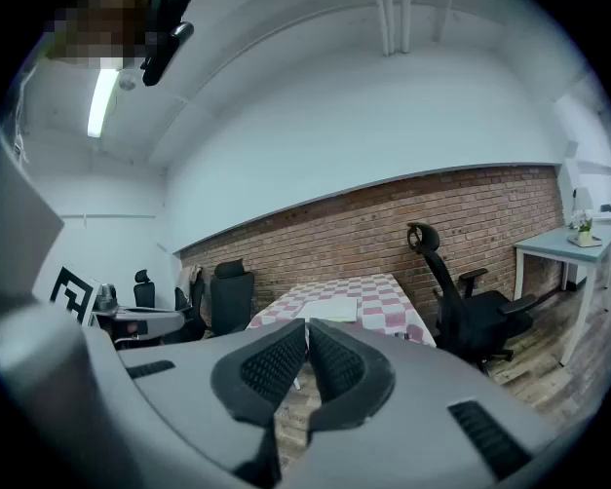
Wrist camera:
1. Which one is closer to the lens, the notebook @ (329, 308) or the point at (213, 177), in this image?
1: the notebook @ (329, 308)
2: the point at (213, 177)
1
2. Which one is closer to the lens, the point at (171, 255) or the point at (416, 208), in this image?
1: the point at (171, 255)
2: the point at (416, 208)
2
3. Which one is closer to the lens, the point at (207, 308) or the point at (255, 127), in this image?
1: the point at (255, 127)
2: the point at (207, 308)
1
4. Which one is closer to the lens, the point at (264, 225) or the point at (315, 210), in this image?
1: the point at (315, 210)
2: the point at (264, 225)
1
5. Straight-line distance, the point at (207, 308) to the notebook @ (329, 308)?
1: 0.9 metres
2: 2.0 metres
2
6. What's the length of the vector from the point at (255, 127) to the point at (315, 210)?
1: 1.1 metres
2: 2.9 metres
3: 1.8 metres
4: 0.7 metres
1
